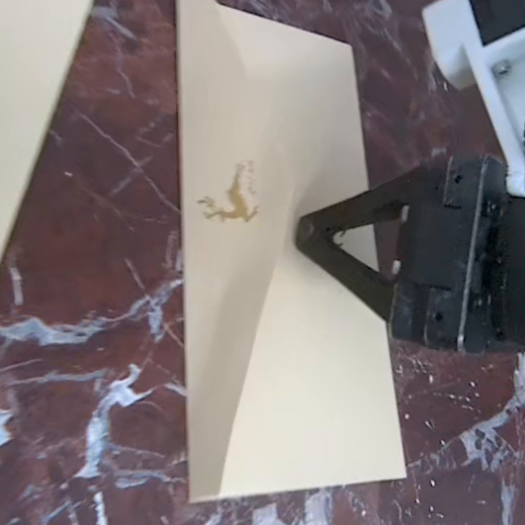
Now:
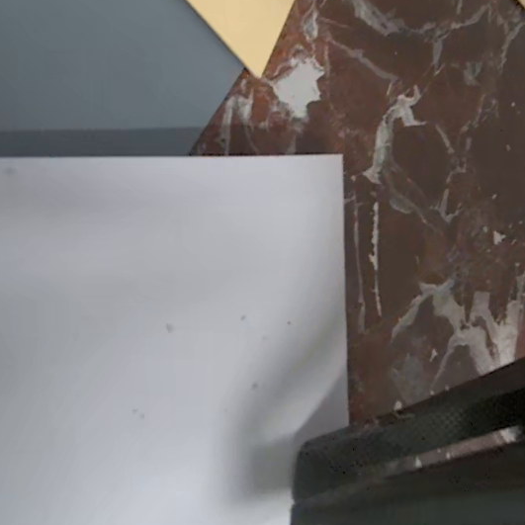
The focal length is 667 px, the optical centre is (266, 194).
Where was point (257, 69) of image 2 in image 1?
out of view
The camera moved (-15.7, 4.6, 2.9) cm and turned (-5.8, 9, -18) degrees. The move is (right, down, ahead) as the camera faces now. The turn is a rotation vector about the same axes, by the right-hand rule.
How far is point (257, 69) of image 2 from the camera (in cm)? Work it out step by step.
In image 1: out of view, so can't triangulate
Depth by eye ≈ 17.1 cm
